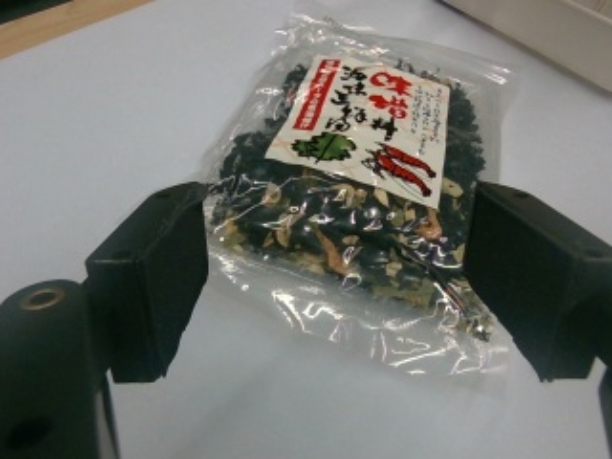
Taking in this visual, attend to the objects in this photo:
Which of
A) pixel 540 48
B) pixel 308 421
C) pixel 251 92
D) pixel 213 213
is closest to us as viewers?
pixel 308 421

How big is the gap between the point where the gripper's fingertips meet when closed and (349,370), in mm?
114

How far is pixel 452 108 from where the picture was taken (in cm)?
28.5

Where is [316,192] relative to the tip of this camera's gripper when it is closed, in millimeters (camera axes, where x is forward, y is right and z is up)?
(113, 0, 15)

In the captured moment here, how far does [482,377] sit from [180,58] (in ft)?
0.973

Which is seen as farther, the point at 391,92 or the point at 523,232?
the point at 391,92

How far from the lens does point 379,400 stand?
0.190 metres

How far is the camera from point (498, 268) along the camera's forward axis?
94mm

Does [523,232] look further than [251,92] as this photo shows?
No

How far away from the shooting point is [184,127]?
277 mm

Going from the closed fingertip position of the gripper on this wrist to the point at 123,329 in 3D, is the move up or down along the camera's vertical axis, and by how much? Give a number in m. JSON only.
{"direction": "down", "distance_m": 0.023}

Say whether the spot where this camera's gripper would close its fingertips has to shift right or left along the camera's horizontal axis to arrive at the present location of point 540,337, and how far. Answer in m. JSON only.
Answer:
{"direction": "right", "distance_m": 0.040}

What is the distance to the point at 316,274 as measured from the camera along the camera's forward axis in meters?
0.206

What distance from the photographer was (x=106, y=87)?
292mm

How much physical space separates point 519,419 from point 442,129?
17.1 centimetres

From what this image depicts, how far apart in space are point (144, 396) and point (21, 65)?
0.259 metres

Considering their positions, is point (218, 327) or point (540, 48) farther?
point (540, 48)

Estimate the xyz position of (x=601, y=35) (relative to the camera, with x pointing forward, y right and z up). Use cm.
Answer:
(30.8, 22.4, 14.7)

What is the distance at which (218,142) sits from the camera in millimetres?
258

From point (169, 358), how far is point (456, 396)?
157mm

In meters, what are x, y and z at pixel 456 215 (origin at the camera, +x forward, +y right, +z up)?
(0.230, 0.084, 0.008)

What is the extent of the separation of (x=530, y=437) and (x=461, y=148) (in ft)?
0.538

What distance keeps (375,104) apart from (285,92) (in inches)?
2.36

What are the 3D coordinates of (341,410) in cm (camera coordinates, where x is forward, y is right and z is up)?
(18.7, 1.6, -8.2)

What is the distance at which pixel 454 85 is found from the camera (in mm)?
305

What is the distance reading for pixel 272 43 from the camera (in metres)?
0.336

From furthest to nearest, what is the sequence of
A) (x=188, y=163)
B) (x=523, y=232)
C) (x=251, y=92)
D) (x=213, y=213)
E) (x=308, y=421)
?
1. (x=251, y=92)
2. (x=188, y=163)
3. (x=213, y=213)
4. (x=308, y=421)
5. (x=523, y=232)
